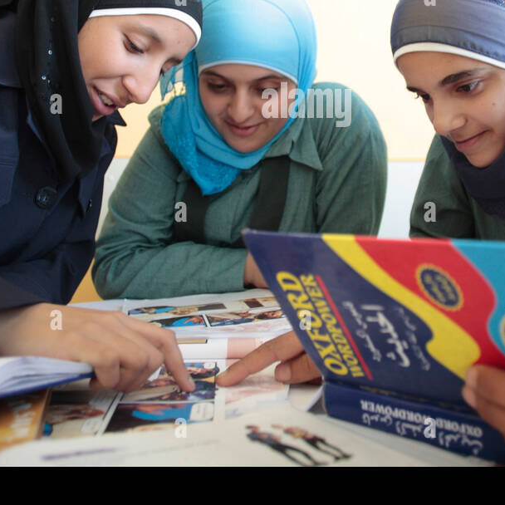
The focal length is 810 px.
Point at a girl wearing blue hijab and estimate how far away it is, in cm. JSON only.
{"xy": [242, 152], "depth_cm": 106.6}
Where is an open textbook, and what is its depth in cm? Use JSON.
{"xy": [229, 444], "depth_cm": 47.3}
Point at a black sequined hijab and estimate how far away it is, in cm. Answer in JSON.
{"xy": [65, 12], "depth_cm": 80.1}
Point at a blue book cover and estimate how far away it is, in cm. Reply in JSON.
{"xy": [451, 311], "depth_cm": 44.5}
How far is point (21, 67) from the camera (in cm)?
78.6
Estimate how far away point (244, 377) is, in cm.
58.6
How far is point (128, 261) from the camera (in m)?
1.00
